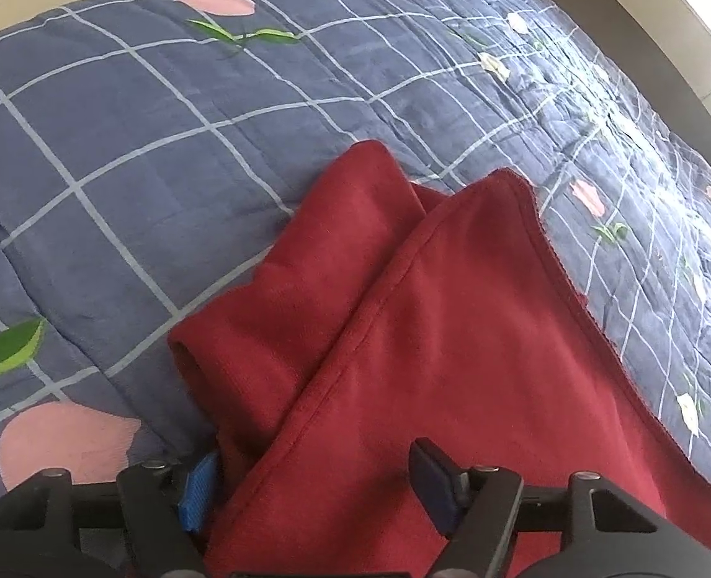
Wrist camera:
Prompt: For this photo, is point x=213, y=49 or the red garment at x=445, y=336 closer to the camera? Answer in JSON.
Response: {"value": "red garment at x=445, y=336"}

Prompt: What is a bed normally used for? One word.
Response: Sleeping

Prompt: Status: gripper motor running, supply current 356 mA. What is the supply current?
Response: 356 mA

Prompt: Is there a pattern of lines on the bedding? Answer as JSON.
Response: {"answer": true}

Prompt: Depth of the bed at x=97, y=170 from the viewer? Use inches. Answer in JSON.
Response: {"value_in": 6.6}

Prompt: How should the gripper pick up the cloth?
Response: Pinch a raised fold gently

